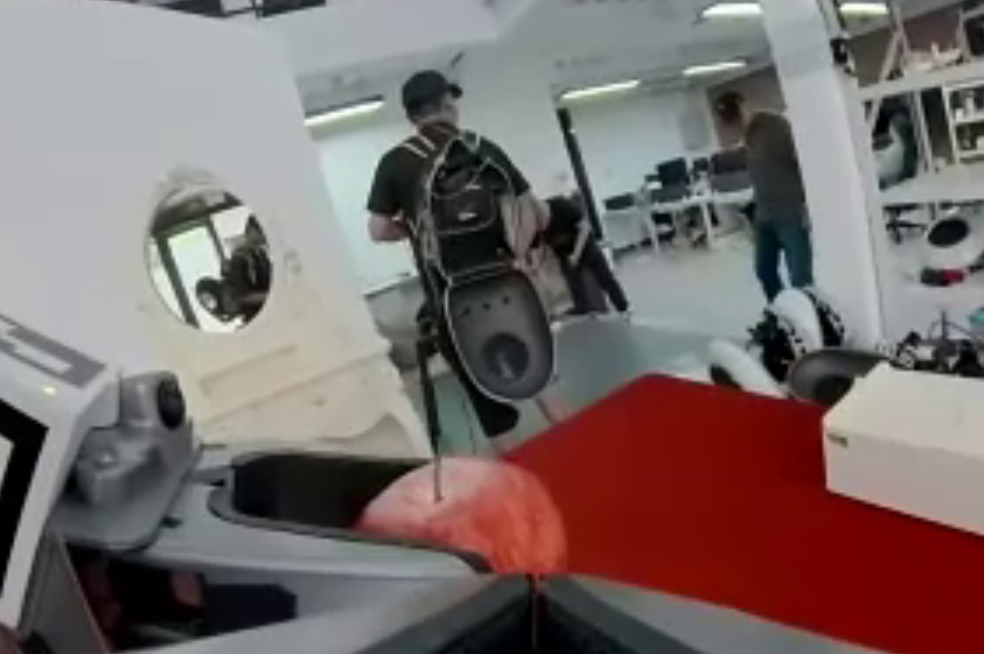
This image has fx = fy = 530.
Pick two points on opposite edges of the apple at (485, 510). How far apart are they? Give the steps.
True size ≈ 6.4 cm
Edges: (393, 483), (565, 534)
Apparent size = √((565 − 393)² + (534 − 483)²) = 179 px
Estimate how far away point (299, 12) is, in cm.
306.0
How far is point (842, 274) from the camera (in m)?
2.130
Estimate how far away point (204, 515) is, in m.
0.143
